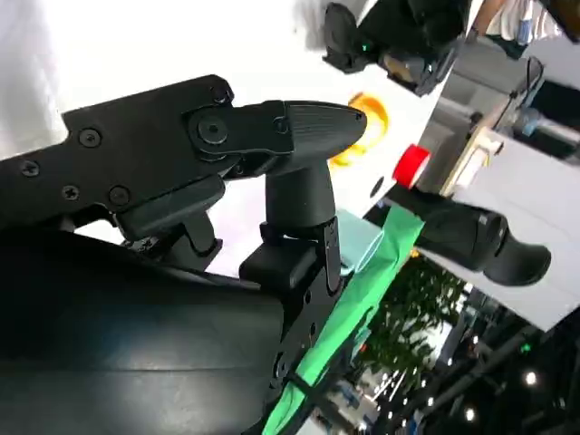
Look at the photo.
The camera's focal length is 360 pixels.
Say the depth of point (x=384, y=333). Tell me briefly.
Answer: It's 158.7 in away.
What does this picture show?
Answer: A close view of a black robotic gripper over a white table, with a few colourful items nearby and a room with lights and greenery in the background.
the depth at the point seen at (x=362, y=246)? Tell me briefly.
Answer: Looks like 20.8 in.
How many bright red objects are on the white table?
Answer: There is one bright red object on the table.
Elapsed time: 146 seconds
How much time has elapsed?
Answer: 146 seconds
